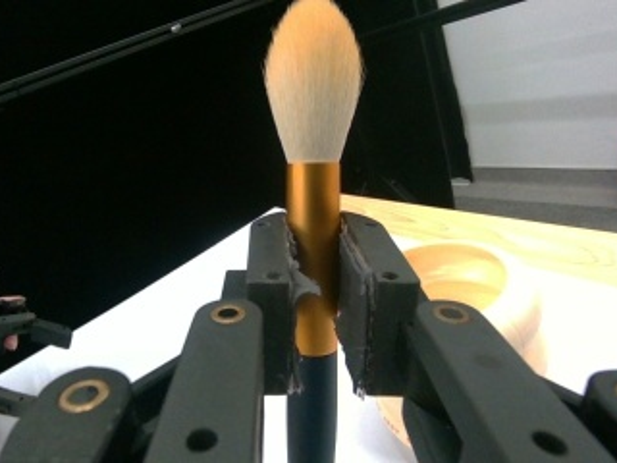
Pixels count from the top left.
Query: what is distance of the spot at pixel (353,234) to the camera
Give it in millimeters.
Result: 95 mm
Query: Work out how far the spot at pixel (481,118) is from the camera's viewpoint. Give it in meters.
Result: 1.835 m
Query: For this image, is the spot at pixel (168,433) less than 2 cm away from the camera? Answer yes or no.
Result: no
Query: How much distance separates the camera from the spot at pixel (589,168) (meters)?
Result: 1.612 m
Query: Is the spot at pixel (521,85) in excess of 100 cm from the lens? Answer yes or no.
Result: yes
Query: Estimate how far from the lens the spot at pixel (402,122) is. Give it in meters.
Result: 1.501 m
